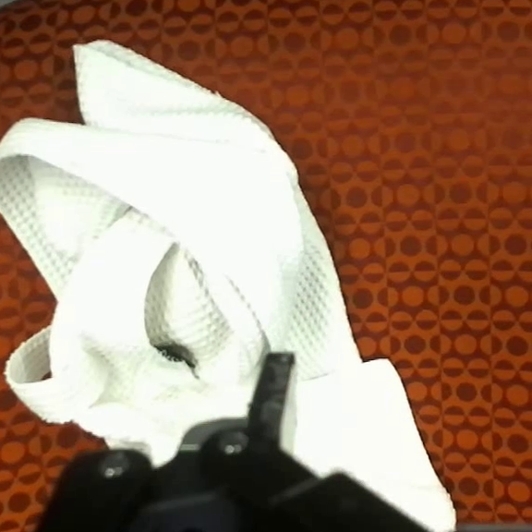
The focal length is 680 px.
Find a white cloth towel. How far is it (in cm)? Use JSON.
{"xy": [146, 198], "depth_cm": 30.1}
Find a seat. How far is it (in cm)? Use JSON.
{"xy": [487, 91], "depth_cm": 38.0}
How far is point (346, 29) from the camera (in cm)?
38.5
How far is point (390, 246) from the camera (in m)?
0.398
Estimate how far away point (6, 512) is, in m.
0.389
